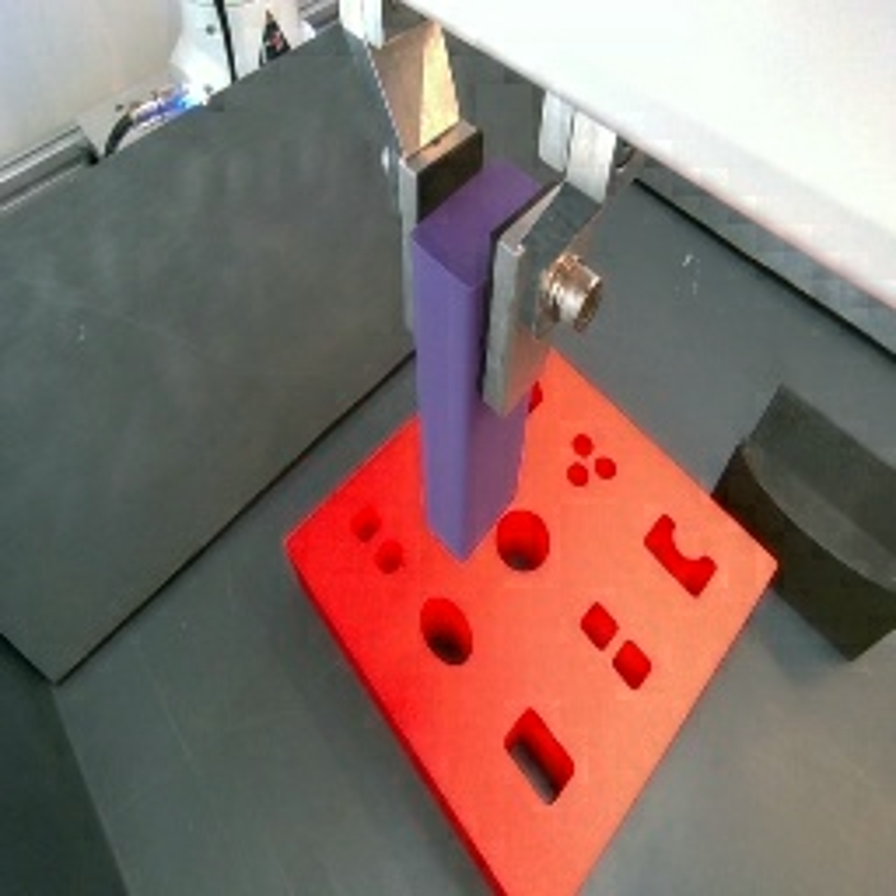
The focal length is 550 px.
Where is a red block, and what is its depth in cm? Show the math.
Position in the image: (537, 684)
Edge pixels: (404, 740), (672, 464)
Size in the image = √((672 - 404)² + (740 - 464)²) = 385 px
Actual size ≈ 22.7 cm
Distance = focal length · actual size / size in the image = 550 · 22.7 / 385 = 32.4 cm
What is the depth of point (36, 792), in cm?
31.1
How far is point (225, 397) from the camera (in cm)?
41.3
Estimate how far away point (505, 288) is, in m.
0.117
